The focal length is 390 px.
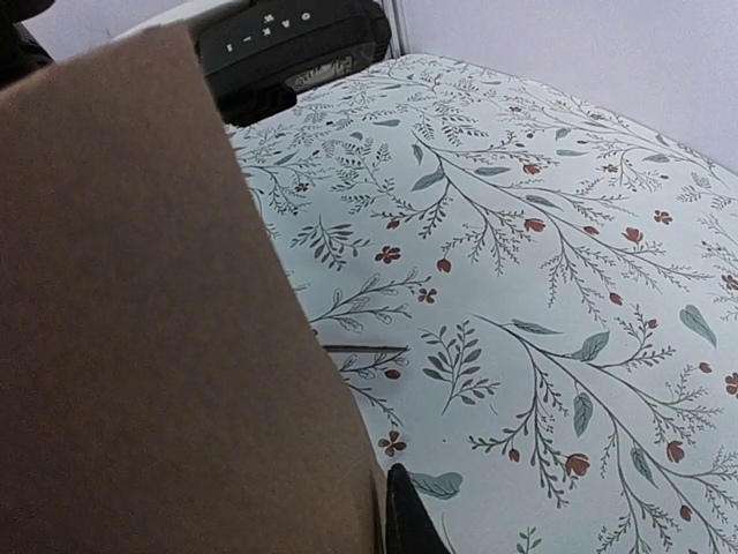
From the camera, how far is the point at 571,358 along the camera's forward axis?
0.186 metres

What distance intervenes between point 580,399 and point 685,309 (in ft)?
0.321

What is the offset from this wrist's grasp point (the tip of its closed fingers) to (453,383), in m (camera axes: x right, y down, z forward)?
(0.041, 0.002, 0.098)

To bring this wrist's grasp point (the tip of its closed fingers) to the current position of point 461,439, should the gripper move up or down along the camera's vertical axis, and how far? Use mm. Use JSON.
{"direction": "down", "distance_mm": 24}

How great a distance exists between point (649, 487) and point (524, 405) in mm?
77

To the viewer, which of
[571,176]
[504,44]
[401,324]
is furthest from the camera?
[504,44]

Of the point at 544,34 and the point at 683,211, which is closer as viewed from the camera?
the point at 683,211

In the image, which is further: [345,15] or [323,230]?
[323,230]

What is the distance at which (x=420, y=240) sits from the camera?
26.9 cm

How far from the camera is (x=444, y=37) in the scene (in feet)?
1.754

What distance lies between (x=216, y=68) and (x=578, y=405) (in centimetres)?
20.0

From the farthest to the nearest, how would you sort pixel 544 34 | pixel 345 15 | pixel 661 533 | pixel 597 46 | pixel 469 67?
pixel 469 67 → pixel 544 34 → pixel 597 46 → pixel 661 533 → pixel 345 15

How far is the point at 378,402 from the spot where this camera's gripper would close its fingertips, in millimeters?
100

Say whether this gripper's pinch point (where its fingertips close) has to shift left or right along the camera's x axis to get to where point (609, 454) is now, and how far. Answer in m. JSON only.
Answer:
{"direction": "right", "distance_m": 0.110}

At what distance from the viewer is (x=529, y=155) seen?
32.0 centimetres

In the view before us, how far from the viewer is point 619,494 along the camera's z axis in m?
0.132

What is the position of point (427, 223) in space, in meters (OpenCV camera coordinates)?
(0.041, -0.037, 0.281)

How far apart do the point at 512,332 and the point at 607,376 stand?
0.190ft

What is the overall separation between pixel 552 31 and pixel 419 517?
0.496m

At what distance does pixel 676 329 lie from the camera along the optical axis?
0.587ft

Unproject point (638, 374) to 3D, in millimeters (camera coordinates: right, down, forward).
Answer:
(140, 52, 169)

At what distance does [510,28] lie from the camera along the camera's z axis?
42.0 cm

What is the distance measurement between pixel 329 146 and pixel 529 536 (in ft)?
1.234

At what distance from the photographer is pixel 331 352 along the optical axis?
21.9cm

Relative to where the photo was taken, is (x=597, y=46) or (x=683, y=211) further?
(x=597, y=46)

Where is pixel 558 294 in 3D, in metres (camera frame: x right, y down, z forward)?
(0.111, 0.012, 0.216)

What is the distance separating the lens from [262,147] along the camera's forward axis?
1.409 ft
